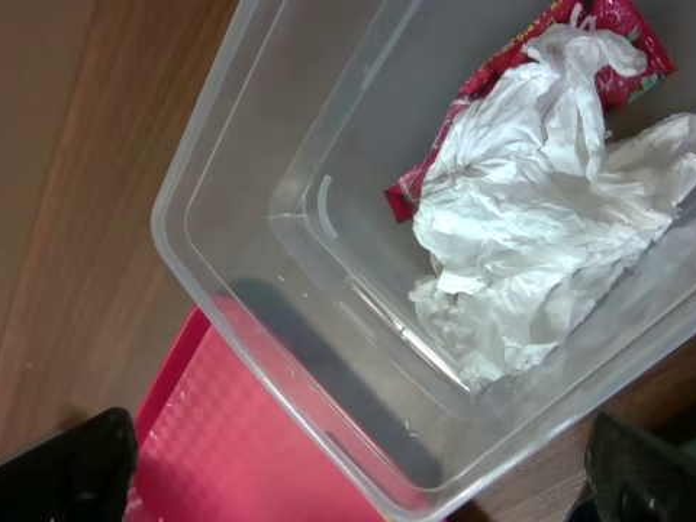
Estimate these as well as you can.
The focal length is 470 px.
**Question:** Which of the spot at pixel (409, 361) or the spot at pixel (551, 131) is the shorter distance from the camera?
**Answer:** the spot at pixel (551, 131)

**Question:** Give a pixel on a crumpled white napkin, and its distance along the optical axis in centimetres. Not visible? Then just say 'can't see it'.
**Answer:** (556, 231), 19 cm

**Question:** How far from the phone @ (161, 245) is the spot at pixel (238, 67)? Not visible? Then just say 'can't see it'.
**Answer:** can't see it

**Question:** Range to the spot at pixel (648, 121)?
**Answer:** 20 cm

